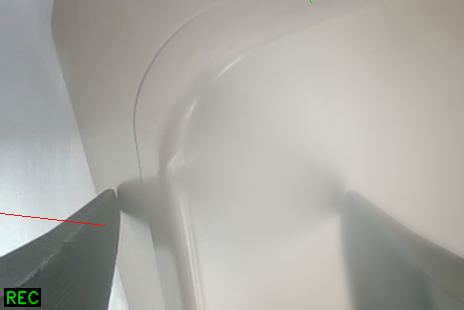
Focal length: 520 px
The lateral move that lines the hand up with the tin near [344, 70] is 2.6cm to the right.
